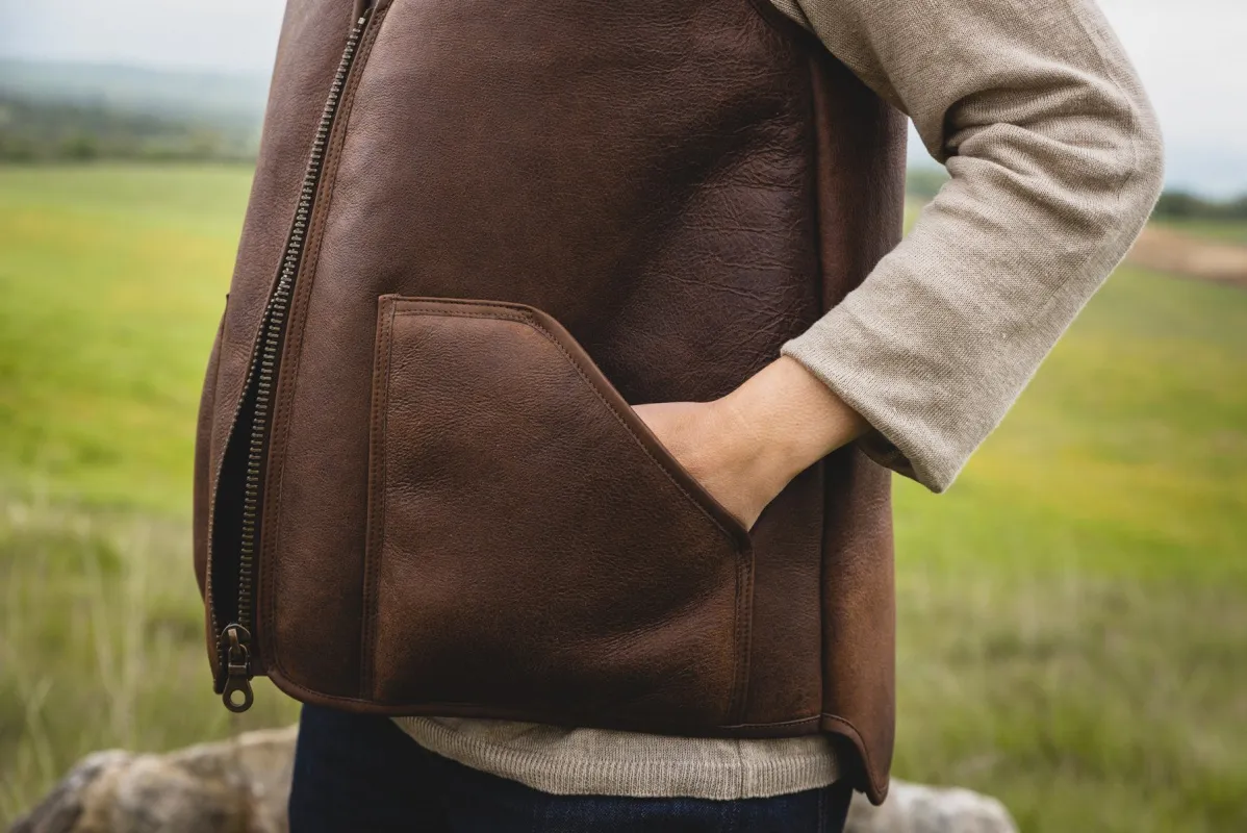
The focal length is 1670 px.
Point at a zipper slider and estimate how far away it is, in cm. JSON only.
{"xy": [234, 669], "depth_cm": 82.0}
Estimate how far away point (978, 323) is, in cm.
75.9
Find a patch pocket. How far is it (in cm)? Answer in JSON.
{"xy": [537, 535], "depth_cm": 76.9}
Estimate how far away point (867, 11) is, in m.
0.742
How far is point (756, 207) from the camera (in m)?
0.791
